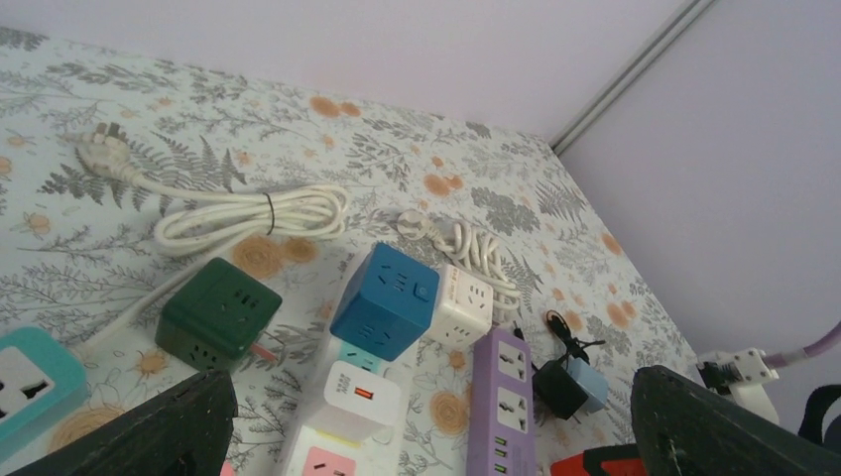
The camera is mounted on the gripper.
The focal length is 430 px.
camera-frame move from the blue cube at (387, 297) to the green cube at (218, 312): 10.6 centimetres to the left, 0.5 centimetres down and 3.4 centimetres back
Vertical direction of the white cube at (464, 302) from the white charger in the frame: up
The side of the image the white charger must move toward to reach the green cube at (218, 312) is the left.
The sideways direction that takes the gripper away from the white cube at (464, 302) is left.
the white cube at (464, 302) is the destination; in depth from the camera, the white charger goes farther
